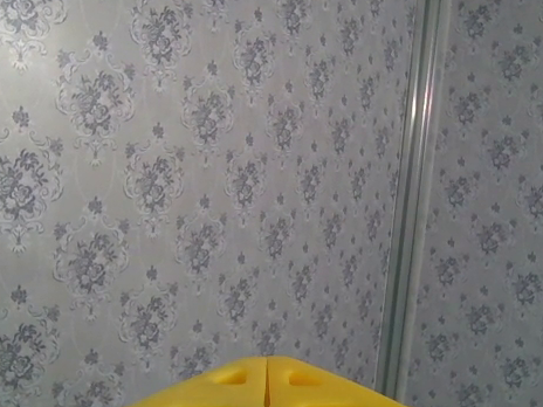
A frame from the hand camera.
From the camera's point of view, which is nearer: the surface at (318, 235) or the surface at (2, 317)?
the surface at (2, 317)
From the camera's point of view, which is nearer: the surface at (170, 29) or the surface at (218, 230)?
the surface at (170, 29)
From the camera's point of view, which is nearer: the surface at (439, 122) or the surface at (114, 299)?
the surface at (114, 299)
how far between the surface at (159, 73) and the surface at (318, 235)
0.309 m
